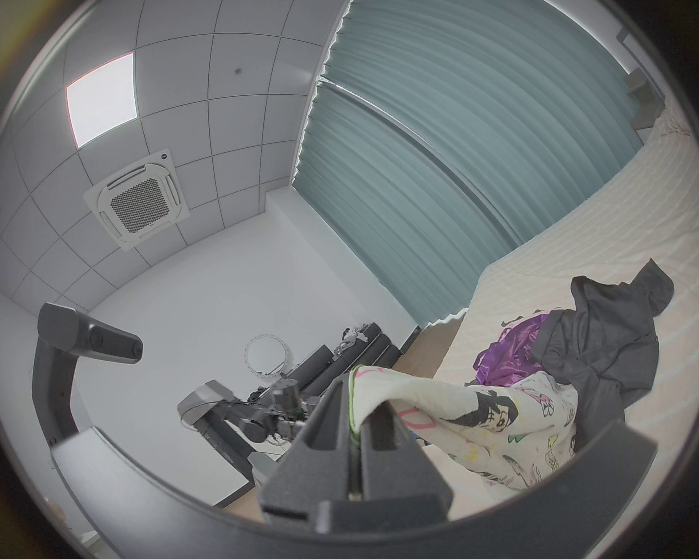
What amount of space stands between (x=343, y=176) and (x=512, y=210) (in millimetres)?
1721

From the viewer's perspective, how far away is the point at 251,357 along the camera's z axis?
1.873 metres

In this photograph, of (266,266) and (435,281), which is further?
(266,266)

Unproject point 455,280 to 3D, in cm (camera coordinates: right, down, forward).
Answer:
(107.8, 0.8, 174.0)

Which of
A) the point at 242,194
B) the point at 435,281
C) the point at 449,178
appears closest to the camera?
the point at 449,178

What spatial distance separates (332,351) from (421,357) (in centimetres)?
104.4

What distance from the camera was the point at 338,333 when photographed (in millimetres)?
2361

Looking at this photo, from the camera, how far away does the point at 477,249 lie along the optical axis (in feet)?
4.663

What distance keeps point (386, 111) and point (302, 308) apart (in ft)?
7.563

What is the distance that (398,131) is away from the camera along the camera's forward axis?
1.331 m

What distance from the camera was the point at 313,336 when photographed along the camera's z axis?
2247mm

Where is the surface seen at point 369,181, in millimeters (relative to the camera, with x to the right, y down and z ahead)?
(216, -1024, 1824)

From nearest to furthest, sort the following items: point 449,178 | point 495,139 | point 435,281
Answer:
point 495,139
point 449,178
point 435,281

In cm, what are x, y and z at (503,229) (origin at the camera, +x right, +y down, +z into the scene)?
(119.7, -38.7, 117.4)

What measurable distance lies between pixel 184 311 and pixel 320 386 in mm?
1838

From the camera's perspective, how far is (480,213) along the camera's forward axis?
49.32 inches

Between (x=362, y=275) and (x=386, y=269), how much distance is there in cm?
32.9

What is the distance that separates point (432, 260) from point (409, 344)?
1113 millimetres

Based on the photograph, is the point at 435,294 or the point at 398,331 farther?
the point at 398,331

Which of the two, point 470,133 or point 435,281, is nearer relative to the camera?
point 470,133

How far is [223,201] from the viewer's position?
6.708 feet

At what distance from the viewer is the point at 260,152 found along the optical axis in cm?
186.4

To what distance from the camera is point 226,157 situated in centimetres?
159.6
